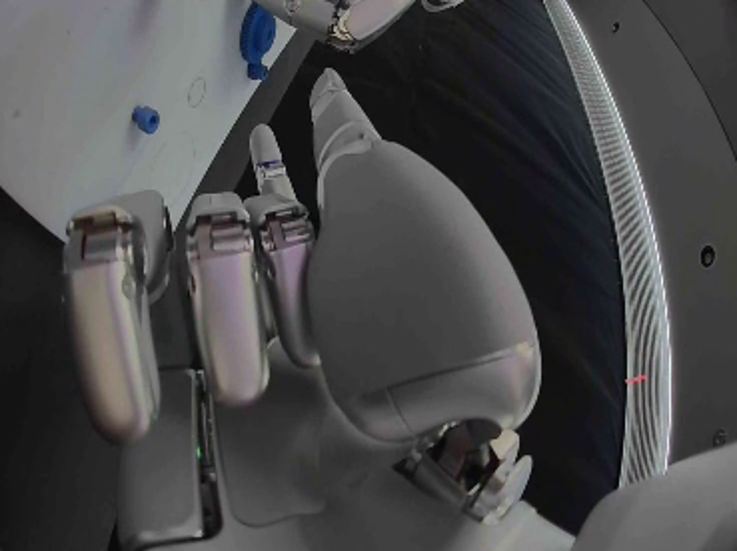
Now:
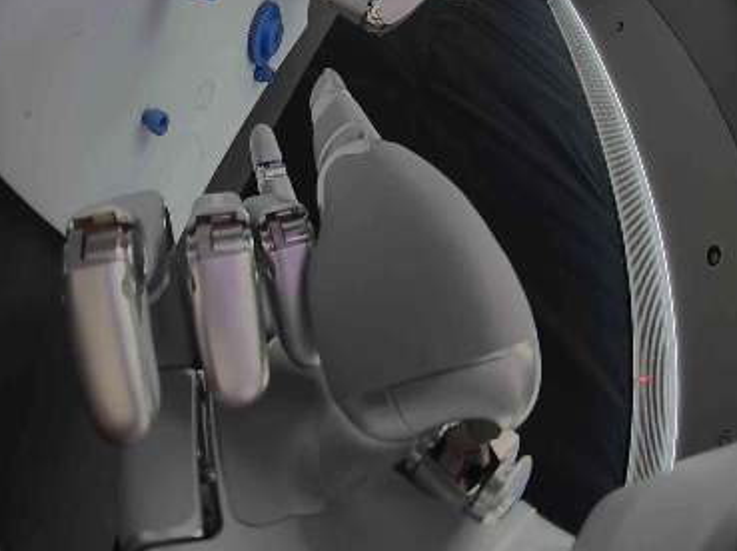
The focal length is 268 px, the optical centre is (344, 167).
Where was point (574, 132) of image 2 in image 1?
[568, 132]
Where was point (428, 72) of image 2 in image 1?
[423, 71]
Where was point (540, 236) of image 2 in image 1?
[534, 235]
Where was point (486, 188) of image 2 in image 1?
[480, 187]
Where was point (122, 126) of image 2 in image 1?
[113, 125]
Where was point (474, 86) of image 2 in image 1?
[469, 85]
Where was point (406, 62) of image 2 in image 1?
[401, 61]
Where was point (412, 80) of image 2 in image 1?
[407, 79]
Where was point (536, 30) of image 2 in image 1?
[531, 30]
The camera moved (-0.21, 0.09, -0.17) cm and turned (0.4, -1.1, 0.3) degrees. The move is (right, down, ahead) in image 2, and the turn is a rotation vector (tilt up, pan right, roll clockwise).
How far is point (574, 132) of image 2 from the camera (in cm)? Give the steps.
Same point in image 1: (568, 132)
Lens distortion: too large to triangulate
Depth ≈ 124.0 cm
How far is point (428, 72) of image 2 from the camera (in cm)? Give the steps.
Same point in image 1: (423, 71)
Lens distortion: too large to triangulate
Depth ≈ 109.7 cm
